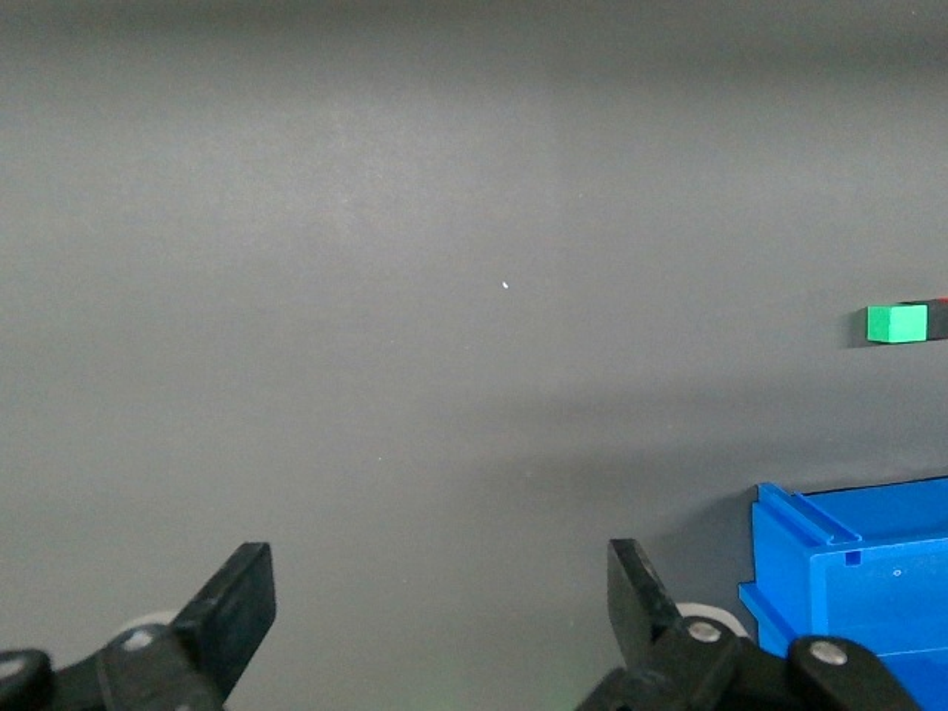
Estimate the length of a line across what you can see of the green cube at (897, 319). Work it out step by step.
Physical size ≈ 3.8 cm
Opposite edges: (897, 304), (897, 342)
Size in the image = 342 - 304 = 38 px
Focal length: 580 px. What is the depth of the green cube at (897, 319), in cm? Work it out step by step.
Distance = focal length * physical size / size in the image = 580 * 3.8 / 38 = 58.0 cm
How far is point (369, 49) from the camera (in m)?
0.541
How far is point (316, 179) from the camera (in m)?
0.560
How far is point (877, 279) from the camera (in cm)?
58.0
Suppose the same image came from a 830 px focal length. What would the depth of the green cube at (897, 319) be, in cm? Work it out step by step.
Distance = focal length * physical size / size in the image = 830 * 3.8 / 38 = 83.0 cm
